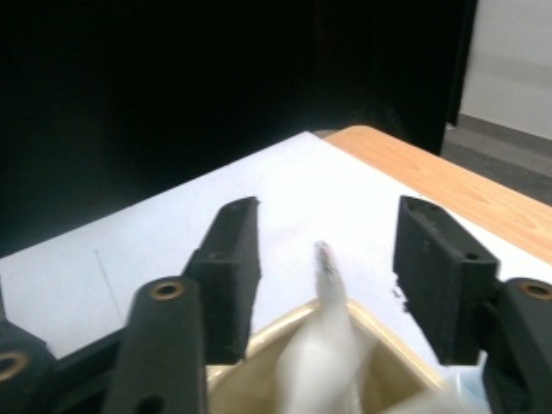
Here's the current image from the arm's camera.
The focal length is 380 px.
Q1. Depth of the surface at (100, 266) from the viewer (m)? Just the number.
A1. 0.357

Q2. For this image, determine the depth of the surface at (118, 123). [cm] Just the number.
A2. 100.9

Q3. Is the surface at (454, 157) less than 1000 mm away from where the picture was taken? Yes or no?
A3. no

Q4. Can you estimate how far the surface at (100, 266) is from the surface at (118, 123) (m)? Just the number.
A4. 0.752

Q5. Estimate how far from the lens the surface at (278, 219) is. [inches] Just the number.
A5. 14.8

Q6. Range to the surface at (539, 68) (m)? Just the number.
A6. 1.326

